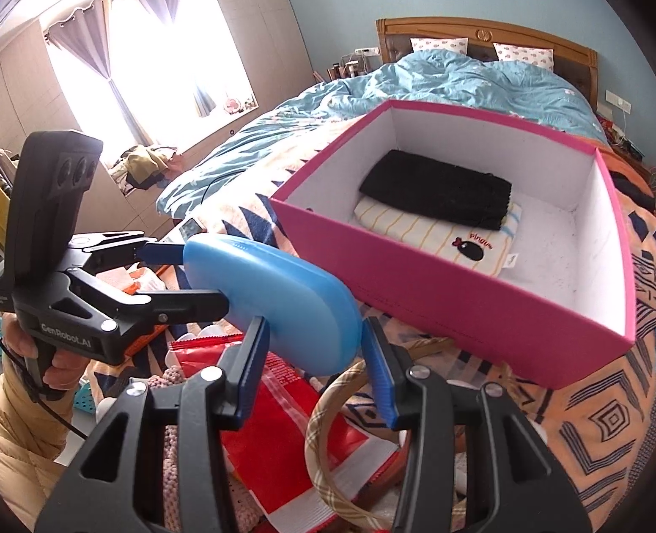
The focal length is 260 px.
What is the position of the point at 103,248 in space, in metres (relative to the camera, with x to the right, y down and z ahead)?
(-0.161, -0.011, 0.135)

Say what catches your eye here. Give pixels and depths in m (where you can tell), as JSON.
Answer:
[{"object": "black cloth", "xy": [438, 192], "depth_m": 0.269}, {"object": "pink box", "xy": [472, 314], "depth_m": 0.145}, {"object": "blue case", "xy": [273, 298], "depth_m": 0.118}, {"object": "striped cream towel", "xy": [451, 243], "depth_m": 0.243}, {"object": "plaid ring", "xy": [324, 437]}]

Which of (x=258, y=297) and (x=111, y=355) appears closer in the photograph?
(x=111, y=355)

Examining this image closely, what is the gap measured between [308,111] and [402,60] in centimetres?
90.7

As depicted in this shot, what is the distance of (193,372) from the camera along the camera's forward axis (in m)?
0.155

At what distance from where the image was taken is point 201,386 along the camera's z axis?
0.066 metres

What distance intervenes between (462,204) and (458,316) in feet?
0.487

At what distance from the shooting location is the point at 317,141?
0.505 m

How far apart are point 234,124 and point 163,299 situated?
7.873ft

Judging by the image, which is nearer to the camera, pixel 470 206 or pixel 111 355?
pixel 111 355

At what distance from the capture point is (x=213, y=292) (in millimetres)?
130

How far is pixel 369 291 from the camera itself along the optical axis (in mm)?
217

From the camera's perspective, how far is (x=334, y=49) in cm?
189.3

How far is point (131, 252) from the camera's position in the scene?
0.161 meters

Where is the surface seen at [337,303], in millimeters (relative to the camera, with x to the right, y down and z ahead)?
(4, 16, 108)

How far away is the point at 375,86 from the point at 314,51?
64.27 inches

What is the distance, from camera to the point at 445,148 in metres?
0.300

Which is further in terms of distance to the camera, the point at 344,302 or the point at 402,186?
the point at 402,186
